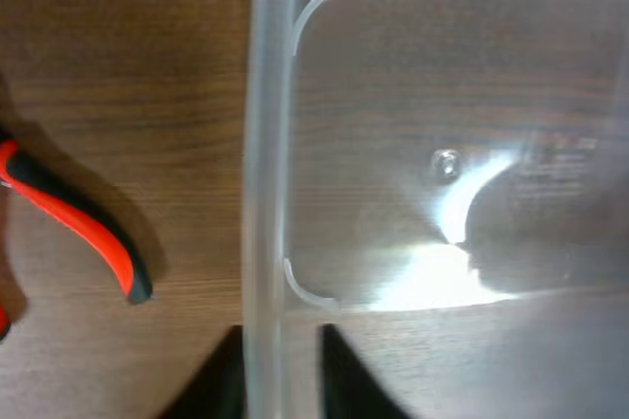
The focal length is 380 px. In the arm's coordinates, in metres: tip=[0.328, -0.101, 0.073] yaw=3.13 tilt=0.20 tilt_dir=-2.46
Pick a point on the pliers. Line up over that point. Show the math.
Pliers: at (9, 167)
Spot straight below the gripper: (256, 224)
Offset right in the picture ≈ -0.092 m
Offset up in the picture ≈ 0.032 m
Picture right, in the arm's axes = (cos(yaw), sin(yaw)) = (cos(3.13), sin(3.13)) = (-1.000, 0.012)
Picture up, in the arm's axes = (-sin(yaw), cos(yaw)) = (-0.012, -1.000)
Move = offset right × picture right + offset up × picture up = -0.092 × (-1.000, 0.012) + 0.032 × (-0.012, -1.000) = (0.092, -0.033) m
Target = tip + move = (0.328, -0.101) + (0.092, -0.033) = (0.420, -0.134) m
Length of the move = √(0.092² + (-0.033)²) = 0.098 m
Lined up already (within 0.02 m)? 0.098 ≥ 0.02, so no
